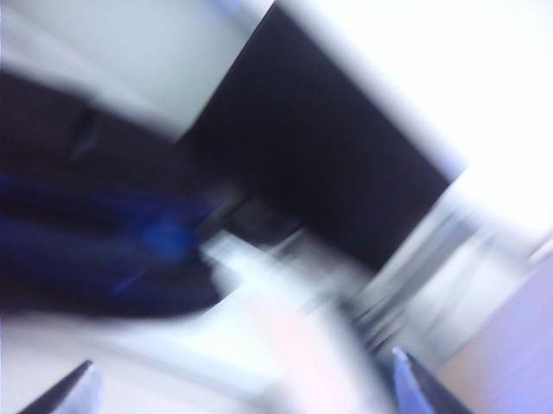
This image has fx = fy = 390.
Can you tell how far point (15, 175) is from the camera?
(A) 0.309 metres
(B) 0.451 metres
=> (A) 0.309 metres
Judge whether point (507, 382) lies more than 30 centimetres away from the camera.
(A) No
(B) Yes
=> (B) Yes
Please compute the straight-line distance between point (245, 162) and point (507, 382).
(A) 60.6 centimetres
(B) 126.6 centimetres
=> (A) 60.6 centimetres
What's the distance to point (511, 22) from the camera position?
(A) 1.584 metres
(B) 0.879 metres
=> (B) 0.879 metres
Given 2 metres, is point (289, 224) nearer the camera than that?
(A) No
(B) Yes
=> (B) Yes
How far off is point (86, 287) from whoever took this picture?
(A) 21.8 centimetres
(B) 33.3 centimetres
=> (B) 33.3 centimetres
